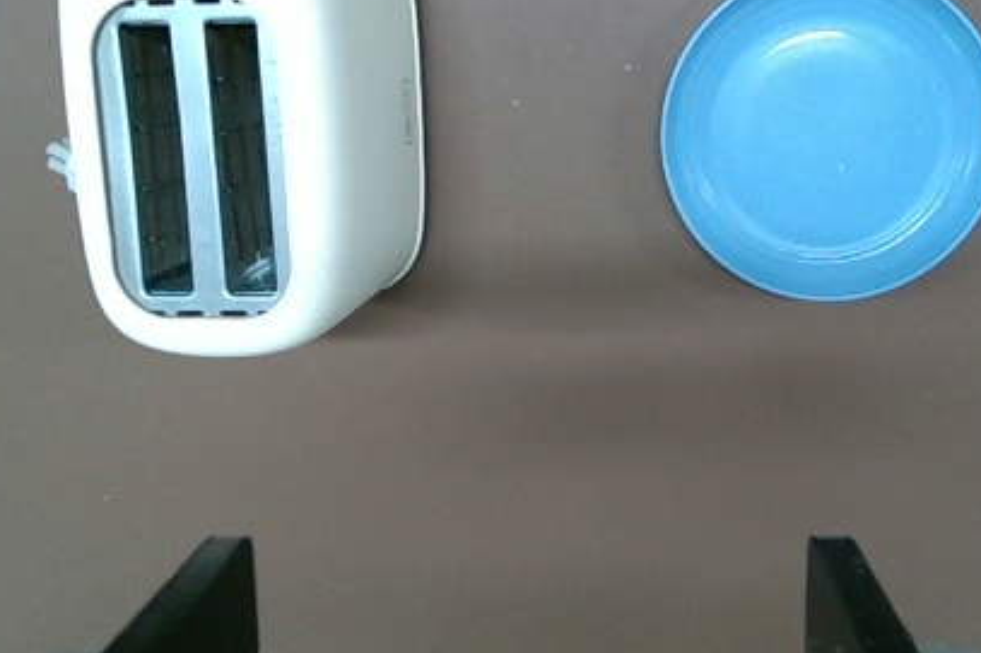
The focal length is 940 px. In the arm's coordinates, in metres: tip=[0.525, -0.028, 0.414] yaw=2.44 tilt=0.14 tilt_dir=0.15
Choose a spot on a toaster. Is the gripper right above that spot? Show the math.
Toaster: pixel (242, 116)
Going straight down, the gripper lands at: (642, 168)
Gap right in the picture ≈ -0.185 m
Gap up in the picture ≈ 0.050 m
Picture right, in the arm's axes = (cos(yaw), sin(yaw)) = (cos(2.44), sin(2.44)) = (-0.764, 0.645)
Picture up, in the arm's axes = (-sin(yaw), cos(yaw)) = (-0.645, -0.764)
Move = gap right × picture right + gap up × picture up = -0.185 × (-0.764, 0.645) + 0.050 × (-0.645, -0.764) = (0.109, -0.158) m
Goal = tip + move = (0.525, -0.028) + (0.109, -0.158) = (0.634, -0.186) m
Distance to move = √(0.109² + (-0.158)²) = 0.192 m
Lined up (within 0.02 m)? 0.192 ≥ 0.02, so no
